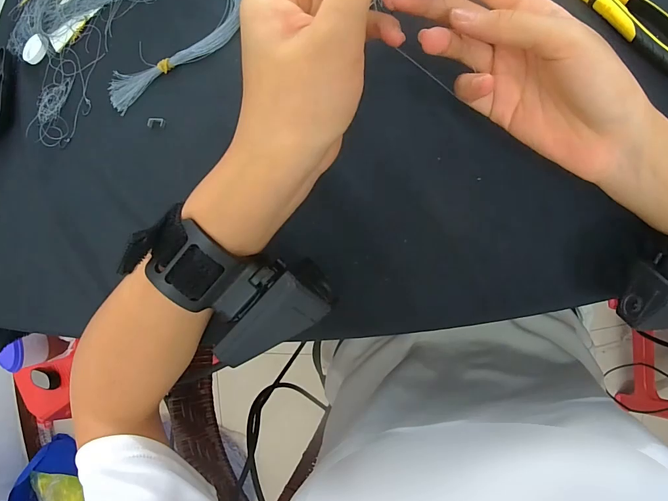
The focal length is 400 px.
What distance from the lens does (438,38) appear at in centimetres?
14.3

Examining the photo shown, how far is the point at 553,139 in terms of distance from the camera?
162 millimetres

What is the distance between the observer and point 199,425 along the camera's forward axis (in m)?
0.30

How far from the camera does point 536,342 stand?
0.35m

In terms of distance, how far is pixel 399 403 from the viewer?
0.28 m

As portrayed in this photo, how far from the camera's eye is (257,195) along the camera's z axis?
0.16 metres

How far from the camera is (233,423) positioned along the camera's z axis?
996mm

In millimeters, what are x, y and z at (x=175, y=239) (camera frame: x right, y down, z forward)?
(-68, -3, 164)

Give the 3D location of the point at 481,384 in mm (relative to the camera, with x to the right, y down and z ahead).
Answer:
(117, 109, 294)

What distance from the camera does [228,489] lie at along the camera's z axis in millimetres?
277

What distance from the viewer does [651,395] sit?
67.7 cm

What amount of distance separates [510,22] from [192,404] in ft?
1.11

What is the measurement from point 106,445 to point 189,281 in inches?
5.04

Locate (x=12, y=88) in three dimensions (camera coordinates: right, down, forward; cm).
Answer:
(-34.0, -15.7, 29.4)

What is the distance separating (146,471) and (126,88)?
0.889 ft
